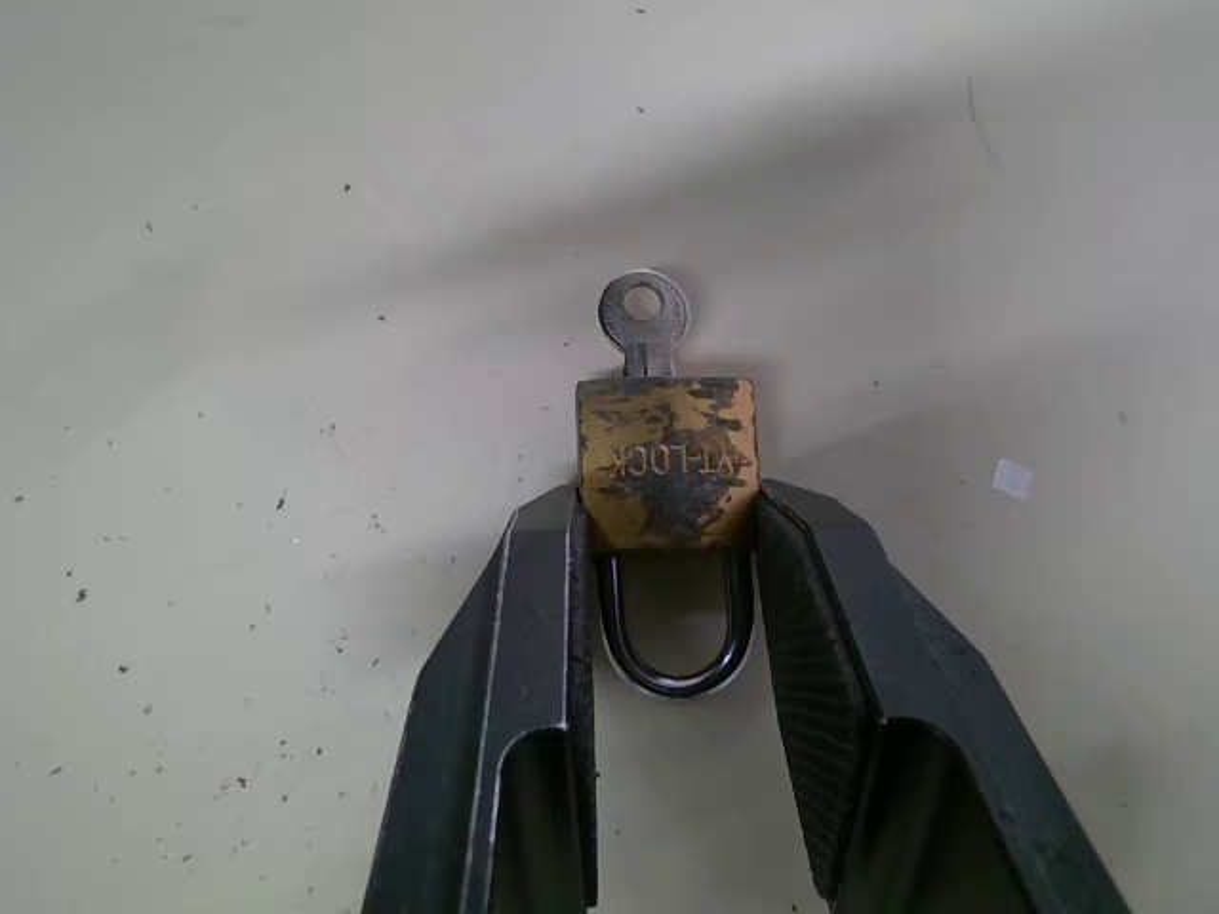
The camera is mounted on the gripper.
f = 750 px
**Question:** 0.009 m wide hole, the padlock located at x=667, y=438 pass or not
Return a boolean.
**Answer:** false

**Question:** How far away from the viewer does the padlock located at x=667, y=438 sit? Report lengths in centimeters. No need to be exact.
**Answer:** 10 cm

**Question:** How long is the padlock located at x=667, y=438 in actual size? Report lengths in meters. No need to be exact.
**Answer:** 0.06 m

